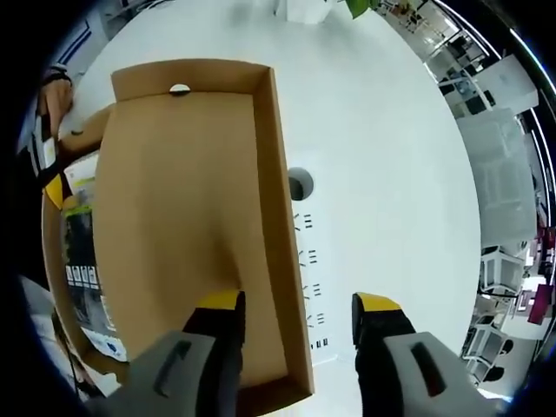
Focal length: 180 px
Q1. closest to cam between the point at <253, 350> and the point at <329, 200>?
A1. the point at <253, 350>

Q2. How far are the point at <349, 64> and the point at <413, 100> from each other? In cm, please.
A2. approx. 17.7 cm

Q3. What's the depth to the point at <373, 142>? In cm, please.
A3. approx. 24.7 cm

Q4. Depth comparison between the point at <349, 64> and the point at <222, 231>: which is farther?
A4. the point at <349, 64>

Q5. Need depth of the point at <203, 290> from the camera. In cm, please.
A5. approx. 11.4 cm

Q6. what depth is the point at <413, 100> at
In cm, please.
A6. approx. 30.0 cm

